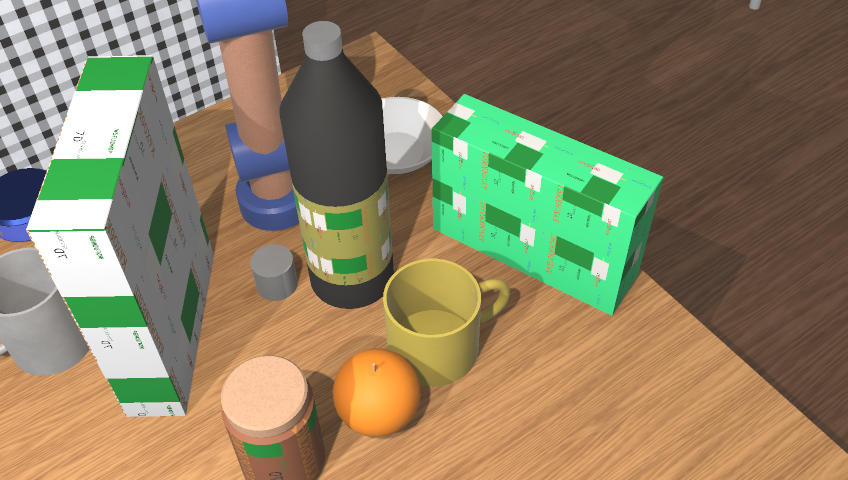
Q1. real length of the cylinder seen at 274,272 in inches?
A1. 2.3

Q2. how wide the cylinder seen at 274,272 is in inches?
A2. 1.6

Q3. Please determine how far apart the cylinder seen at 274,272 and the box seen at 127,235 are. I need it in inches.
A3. 9.1

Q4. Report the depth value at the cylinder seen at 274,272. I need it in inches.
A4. 36.2

